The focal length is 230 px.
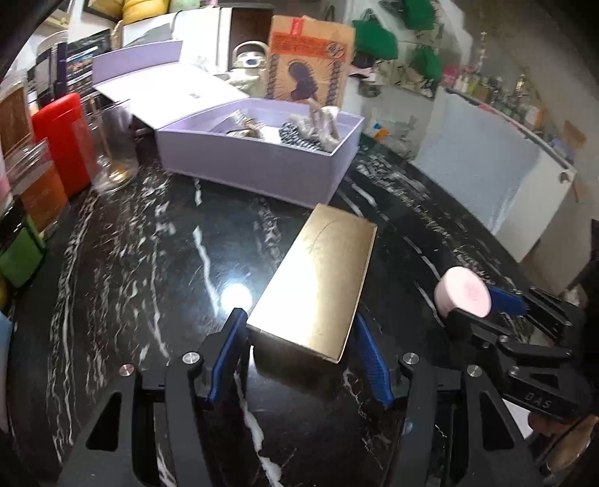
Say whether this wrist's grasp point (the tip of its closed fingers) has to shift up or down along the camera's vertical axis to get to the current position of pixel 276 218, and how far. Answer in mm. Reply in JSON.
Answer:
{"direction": "up", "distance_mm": 66}

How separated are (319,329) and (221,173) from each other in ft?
0.682

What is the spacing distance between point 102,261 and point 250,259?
5.44 inches

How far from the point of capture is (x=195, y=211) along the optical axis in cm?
20.2

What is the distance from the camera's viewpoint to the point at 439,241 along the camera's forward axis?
212 mm

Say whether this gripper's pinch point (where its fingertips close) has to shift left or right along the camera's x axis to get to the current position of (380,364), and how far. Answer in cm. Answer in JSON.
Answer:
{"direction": "right", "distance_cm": 3.0}

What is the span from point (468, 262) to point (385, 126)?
6.977 ft

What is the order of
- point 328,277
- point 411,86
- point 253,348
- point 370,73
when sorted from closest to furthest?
point 328,277 < point 253,348 < point 370,73 < point 411,86

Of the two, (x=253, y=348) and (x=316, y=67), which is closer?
(x=253, y=348)

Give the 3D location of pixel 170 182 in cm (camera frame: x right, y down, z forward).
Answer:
(-15.3, -8.4, 23.5)

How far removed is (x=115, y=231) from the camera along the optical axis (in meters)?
0.172

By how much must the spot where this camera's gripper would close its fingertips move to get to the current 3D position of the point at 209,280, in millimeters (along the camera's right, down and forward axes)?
(-62, -16, 21)

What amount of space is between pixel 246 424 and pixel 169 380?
5.9cm

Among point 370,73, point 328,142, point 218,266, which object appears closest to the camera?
point 218,266

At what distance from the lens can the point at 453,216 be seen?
0.255 m

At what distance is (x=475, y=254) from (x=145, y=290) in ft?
1.059

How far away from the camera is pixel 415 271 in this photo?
0.585 feet

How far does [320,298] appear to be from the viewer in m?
0.092

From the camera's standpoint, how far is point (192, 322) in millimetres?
129

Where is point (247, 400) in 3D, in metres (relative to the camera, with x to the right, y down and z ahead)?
(-0.027, 0.078, 0.102)

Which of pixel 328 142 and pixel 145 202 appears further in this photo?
pixel 328 142

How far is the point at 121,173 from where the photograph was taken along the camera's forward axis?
20.9 centimetres

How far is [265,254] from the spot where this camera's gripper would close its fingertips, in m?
0.061

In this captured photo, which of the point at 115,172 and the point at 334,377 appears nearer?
the point at 334,377

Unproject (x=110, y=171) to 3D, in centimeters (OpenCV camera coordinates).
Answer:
(-22.7, -10.0, 19.5)

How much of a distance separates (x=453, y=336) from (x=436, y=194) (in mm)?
234

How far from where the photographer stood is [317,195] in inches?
8.16
